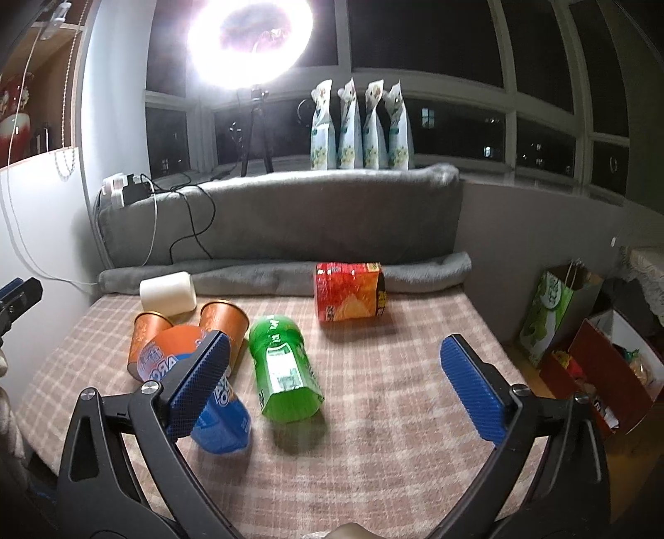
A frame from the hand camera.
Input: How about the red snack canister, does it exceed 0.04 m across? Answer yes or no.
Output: yes
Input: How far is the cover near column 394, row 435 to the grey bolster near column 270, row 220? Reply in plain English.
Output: That's roughly 0.380 m.
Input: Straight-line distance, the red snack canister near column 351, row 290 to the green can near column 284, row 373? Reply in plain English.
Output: About 0.150 m, straight-line.
